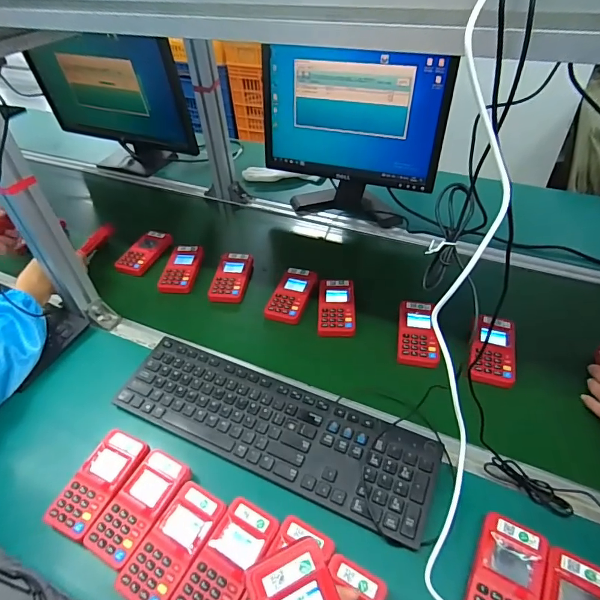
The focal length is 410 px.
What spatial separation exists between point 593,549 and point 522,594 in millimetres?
103

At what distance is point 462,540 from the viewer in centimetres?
45.4

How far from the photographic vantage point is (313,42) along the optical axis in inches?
29.25

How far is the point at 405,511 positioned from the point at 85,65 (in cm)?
114.0

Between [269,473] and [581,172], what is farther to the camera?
[581,172]

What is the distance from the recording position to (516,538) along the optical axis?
416 mm

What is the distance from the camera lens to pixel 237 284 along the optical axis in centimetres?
75.2

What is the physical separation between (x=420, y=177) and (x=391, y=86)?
0.173 metres

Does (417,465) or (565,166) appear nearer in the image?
(417,465)

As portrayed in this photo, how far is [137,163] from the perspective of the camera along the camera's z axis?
1148 mm

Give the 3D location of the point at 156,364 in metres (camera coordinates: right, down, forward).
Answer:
(-0.215, 0.096, 0.612)

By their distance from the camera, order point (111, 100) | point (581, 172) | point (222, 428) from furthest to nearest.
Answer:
point (581, 172)
point (111, 100)
point (222, 428)

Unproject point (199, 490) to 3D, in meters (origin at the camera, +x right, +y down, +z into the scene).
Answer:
(-0.117, 0.221, 0.476)

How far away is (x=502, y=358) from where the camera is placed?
599 mm

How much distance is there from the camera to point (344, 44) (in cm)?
73.4

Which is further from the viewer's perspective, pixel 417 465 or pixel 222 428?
pixel 222 428

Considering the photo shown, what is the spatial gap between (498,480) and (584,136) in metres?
1.135

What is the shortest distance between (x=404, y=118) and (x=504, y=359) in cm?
46.5

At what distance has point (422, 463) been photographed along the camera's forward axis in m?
0.486

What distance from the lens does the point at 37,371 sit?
623mm

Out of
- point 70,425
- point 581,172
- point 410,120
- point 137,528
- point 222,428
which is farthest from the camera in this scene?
point 581,172

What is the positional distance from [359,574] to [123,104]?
1.085 metres

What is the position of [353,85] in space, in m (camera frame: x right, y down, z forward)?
(0.101, -0.403, 0.767)
